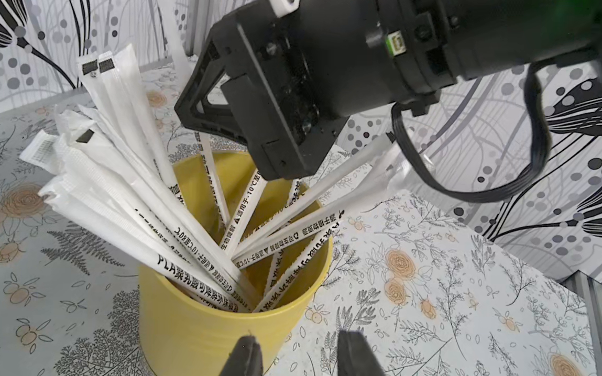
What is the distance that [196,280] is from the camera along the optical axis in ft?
0.648

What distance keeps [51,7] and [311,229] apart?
1.443 ft

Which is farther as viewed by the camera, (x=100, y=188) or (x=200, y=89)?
(x=200, y=89)

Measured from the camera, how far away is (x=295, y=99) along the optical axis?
136 millimetres

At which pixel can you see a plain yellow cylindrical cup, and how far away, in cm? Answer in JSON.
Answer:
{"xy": [221, 332], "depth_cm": 18.8}

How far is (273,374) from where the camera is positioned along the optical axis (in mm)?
319

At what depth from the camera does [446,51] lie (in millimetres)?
118

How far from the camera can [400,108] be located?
0.495 feet

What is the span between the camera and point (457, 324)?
1.363 ft

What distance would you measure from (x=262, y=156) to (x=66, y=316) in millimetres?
255

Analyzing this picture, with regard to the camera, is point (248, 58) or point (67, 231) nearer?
point (248, 58)

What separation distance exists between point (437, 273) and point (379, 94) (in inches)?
14.64

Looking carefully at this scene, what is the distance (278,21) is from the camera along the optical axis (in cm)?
13.4

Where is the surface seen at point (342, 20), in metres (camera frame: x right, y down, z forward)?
(0.015, -0.058, 0.126)

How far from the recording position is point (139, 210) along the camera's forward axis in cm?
16.0

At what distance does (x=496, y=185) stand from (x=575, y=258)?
0.482ft

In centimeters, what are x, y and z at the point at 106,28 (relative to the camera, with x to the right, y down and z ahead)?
(-28.3, -21.9, 49.2)

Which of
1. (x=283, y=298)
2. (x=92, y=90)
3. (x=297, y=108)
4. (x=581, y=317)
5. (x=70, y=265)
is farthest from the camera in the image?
(x=581, y=317)
